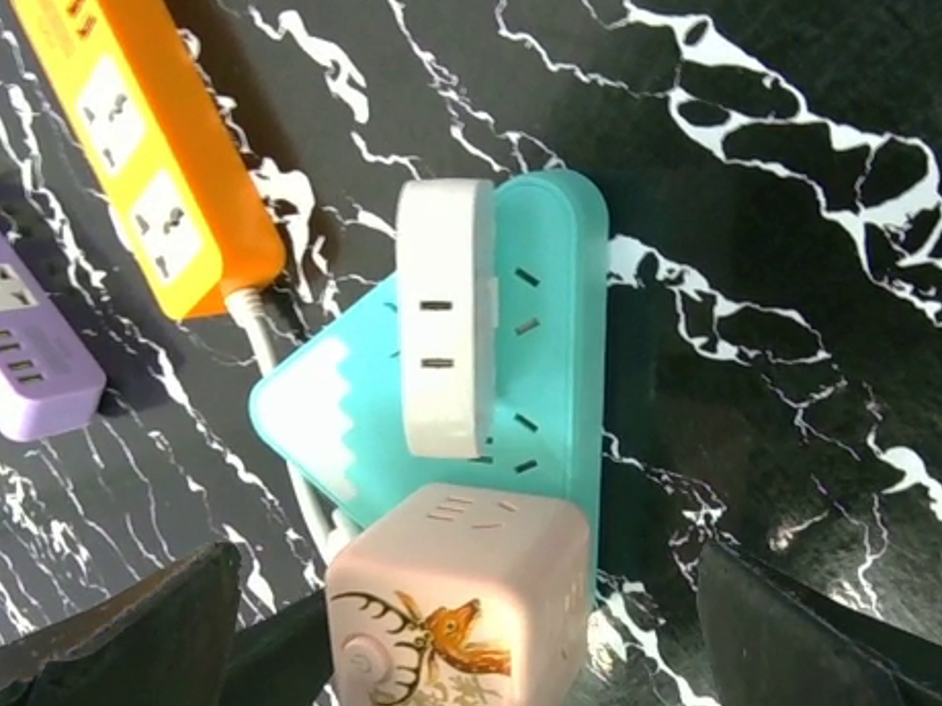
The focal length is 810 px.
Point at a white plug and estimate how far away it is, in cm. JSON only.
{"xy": [443, 322], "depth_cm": 17.4}
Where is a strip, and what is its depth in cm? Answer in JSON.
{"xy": [549, 363], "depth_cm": 21.7}
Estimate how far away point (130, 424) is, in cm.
42.3
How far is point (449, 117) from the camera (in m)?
0.257
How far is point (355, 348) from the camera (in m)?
0.250
